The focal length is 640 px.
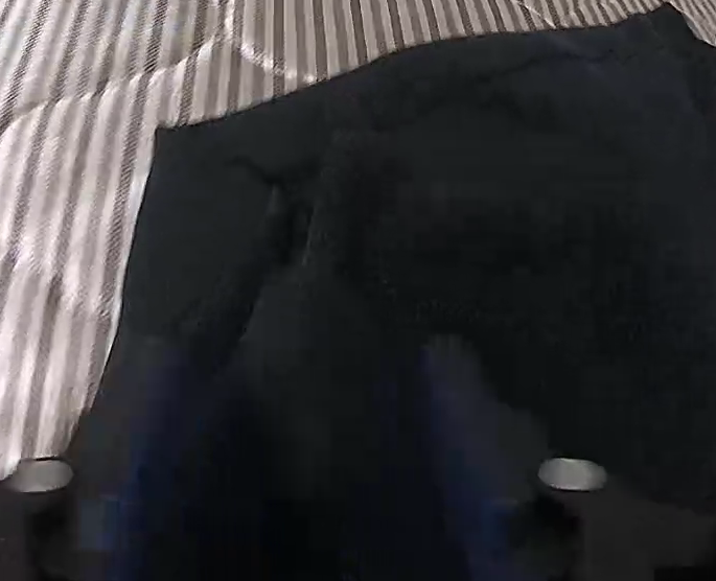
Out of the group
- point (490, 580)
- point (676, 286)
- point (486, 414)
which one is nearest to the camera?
point (490, 580)

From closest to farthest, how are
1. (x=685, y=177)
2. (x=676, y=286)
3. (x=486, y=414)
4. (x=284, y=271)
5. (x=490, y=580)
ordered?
(x=490, y=580), (x=486, y=414), (x=284, y=271), (x=676, y=286), (x=685, y=177)

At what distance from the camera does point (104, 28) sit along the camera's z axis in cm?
21.1

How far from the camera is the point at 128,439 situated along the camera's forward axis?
0.089 meters

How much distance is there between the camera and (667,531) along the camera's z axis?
0.078 meters

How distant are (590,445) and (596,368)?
2.2 cm

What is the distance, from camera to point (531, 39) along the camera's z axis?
0.215m

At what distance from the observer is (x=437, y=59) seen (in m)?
0.206

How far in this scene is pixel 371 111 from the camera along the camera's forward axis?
195 millimetres

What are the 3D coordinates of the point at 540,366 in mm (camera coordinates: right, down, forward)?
(48, 21, 165)

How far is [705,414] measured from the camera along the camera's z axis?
16.6 cm

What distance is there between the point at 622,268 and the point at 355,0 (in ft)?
0.490

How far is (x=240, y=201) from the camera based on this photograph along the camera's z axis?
166mm

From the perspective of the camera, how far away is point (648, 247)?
189 mm

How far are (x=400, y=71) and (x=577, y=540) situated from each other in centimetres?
16.6

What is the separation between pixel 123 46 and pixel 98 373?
122mm

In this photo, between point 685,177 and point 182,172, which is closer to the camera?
point 182,172

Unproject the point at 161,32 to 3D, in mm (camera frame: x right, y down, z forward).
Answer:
(-72, -94, 215)

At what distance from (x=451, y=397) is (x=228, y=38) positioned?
0.559 ft

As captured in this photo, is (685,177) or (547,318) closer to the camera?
(547,318)

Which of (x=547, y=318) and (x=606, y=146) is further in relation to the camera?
(x=606, y=146)

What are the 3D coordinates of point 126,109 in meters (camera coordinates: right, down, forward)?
(-0.077, -0.059, 0.197)

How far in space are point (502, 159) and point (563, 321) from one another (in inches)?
2.19
